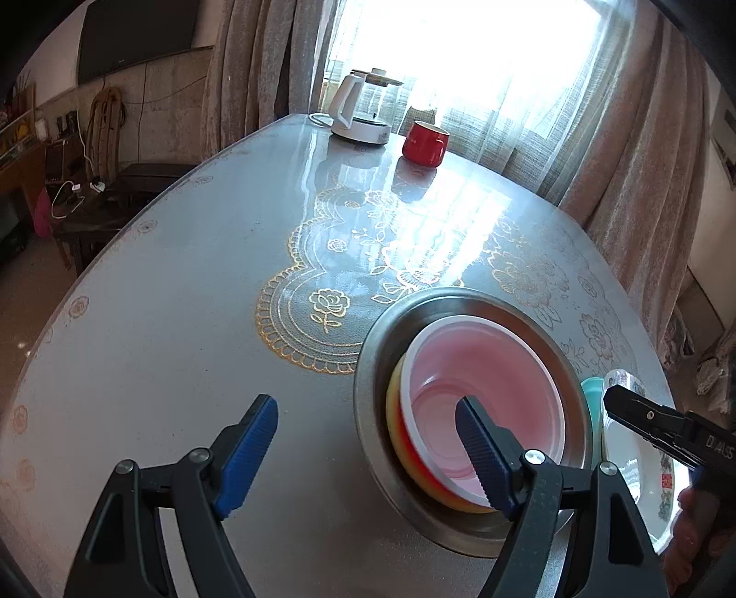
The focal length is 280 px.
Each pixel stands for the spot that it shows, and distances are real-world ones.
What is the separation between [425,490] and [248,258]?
0.743 feet

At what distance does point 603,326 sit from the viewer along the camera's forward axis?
349mm

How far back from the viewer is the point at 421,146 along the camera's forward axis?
48.3 centimetres

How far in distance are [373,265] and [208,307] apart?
15.7cm

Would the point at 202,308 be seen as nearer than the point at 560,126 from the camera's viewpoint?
Yes

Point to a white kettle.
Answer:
[361, 108]

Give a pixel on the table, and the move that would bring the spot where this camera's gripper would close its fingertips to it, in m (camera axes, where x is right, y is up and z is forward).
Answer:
(184,322), offset (-0.134, 0.033, 0.049)

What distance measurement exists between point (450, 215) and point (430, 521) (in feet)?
1.313

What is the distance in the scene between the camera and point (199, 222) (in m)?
0.251

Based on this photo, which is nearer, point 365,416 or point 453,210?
point 365,416

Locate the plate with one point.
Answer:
[644, 465]

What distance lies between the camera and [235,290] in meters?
0.210

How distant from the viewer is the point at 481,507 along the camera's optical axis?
0.097 metres

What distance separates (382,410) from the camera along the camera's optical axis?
0.131 meters

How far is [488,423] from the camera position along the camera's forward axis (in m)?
0.091

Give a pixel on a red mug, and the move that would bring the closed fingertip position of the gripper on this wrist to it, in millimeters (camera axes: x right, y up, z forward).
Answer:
(426,143), offset (122, 389, 345)

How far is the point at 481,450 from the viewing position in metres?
0.085

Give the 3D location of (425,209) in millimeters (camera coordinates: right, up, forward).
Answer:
(87, 161, 383)

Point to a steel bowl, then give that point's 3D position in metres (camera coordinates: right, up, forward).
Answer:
(382, 331), at (0.009, -0.006, 0.154)

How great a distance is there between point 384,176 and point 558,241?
0.412m

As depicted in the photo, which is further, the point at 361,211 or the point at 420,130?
the point at 420,130

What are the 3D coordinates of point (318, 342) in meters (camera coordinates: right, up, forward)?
(-0.034, -0.016, 0.202)
